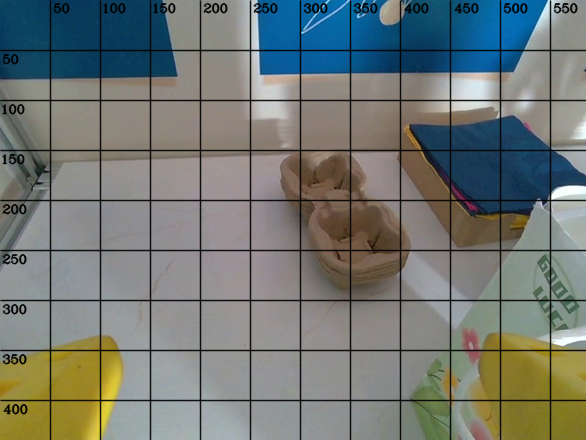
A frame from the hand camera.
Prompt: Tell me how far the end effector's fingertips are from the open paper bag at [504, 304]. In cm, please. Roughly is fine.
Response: 15 cm

